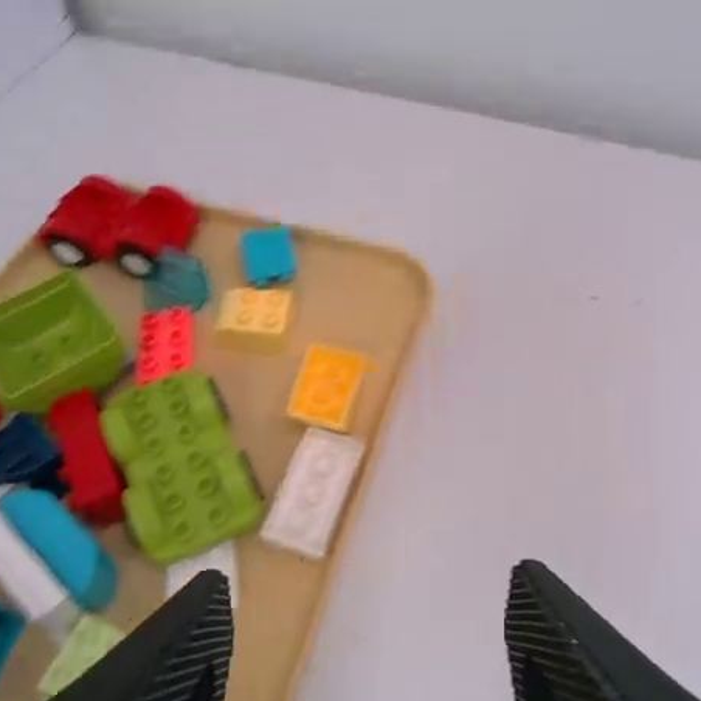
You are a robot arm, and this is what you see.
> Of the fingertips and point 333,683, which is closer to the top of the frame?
the fingertips
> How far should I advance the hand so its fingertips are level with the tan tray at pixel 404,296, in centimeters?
30.1 cm
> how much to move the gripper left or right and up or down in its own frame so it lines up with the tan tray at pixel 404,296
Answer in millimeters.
22 mm right, then 52 mm down
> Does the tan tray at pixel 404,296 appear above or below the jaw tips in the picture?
above
